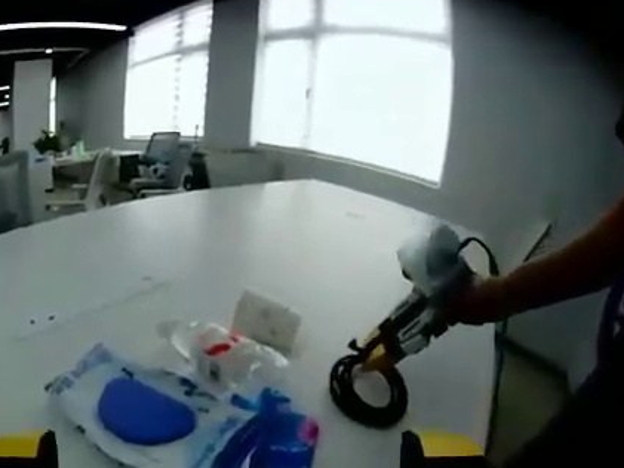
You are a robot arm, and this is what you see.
Depth reading at point (110, 397)? Point (110, 397) sits about 24.7 cm away.
Depth reading at point (101, 313)? Point (101, 313) sits about 38.8 cm away.
Depth reading at point (356, 449)? Point (356, 449) sits about 26.1 cm away.
Depth reading at point (163, 245)? Point (163, 245) sits about 63.7 cm away.
Depth reading at point (123, 54)? Point (123, 54) sits about 342.9 cm away.
Depth reading at point (177, 418)? Point (177, 418) sits about 24.8 cm away.
How far is point (319, 419) located from point (110, 397)? My estimate is 22.8 cm.
